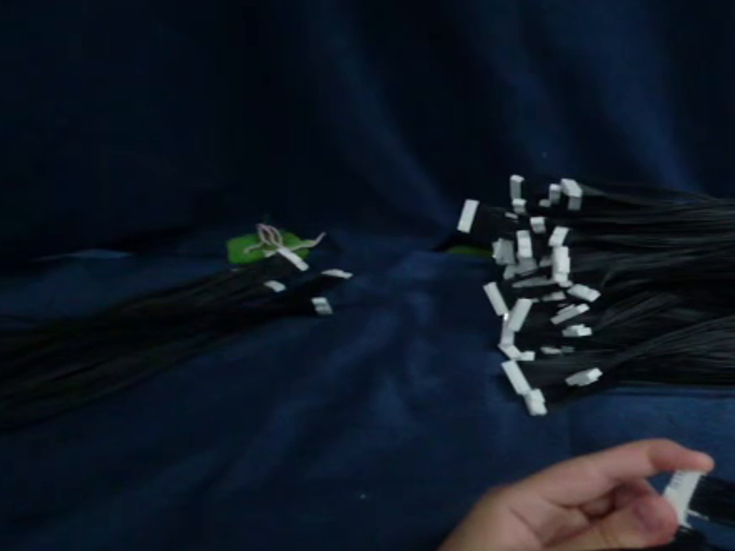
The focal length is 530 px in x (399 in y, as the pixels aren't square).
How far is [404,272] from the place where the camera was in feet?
1.687

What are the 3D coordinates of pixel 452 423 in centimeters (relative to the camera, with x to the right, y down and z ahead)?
(4.5, 11.6, 31.0)

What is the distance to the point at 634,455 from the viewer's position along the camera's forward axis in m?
0.156

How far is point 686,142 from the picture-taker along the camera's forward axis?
1.299 ft

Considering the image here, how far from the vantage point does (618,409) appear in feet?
0.950

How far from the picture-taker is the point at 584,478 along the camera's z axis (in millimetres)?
162

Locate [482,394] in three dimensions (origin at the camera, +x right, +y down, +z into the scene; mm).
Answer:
(67, 99, 329)

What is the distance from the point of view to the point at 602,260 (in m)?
0.336

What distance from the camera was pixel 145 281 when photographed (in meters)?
0.551

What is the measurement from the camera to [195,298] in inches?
20.14

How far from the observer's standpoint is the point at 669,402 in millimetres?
283

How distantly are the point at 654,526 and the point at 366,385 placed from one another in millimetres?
241

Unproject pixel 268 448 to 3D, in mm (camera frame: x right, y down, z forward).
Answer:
(-51, 126, 319)

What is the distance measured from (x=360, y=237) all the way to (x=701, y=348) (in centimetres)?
36.4
